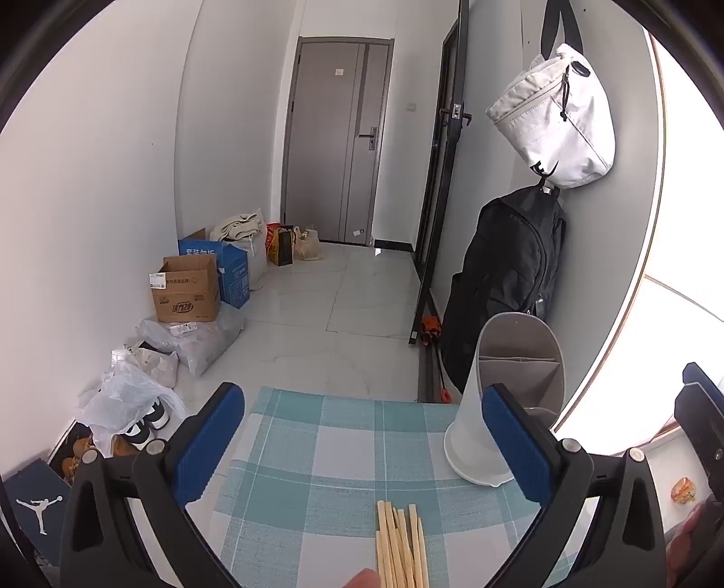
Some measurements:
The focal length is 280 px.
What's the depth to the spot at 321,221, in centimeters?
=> It's 246.7 centimeters away.
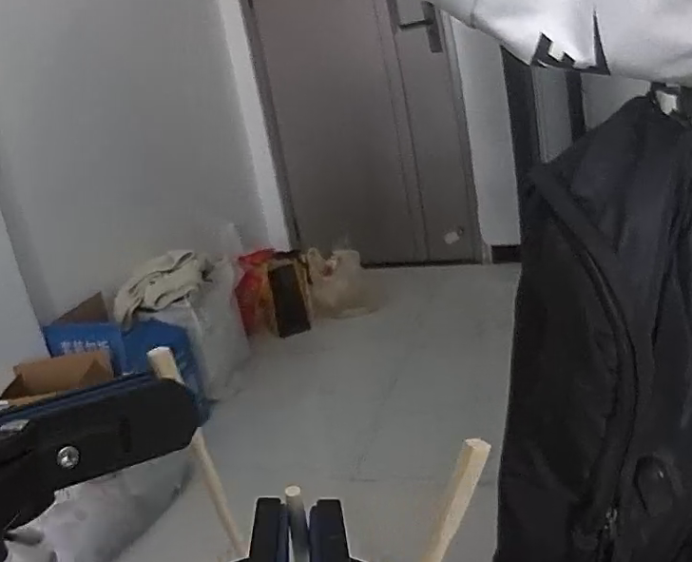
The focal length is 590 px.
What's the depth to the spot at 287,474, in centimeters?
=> It's 124.1 centimeters away.
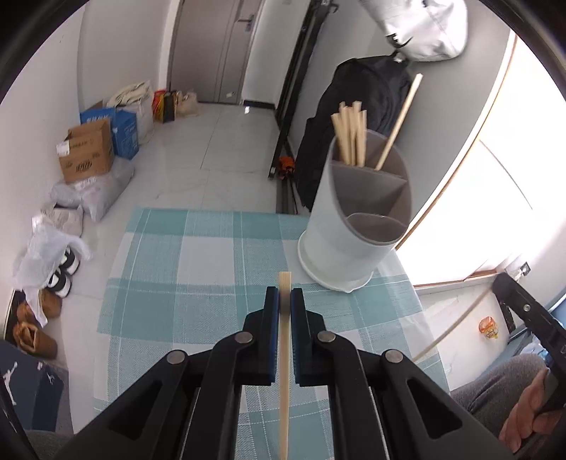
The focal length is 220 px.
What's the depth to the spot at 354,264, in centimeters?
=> It's 22.9 centimeters away.
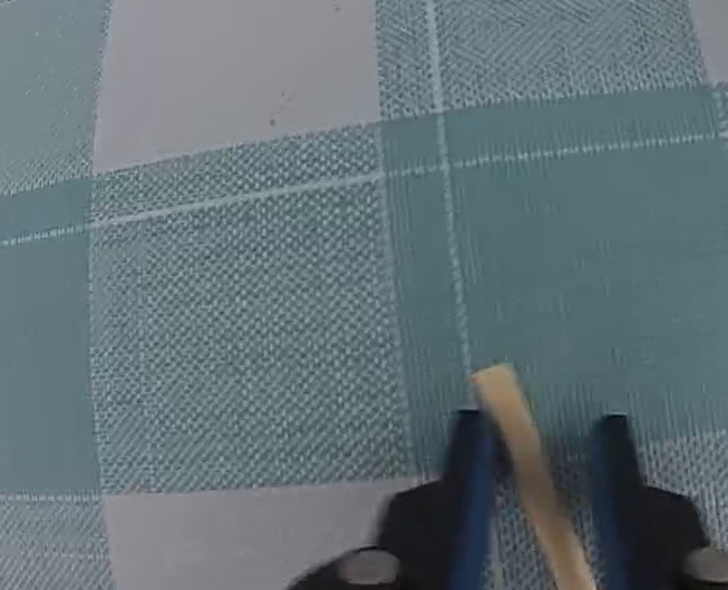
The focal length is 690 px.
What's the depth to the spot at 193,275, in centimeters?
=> It's 14.2 centimeters away.
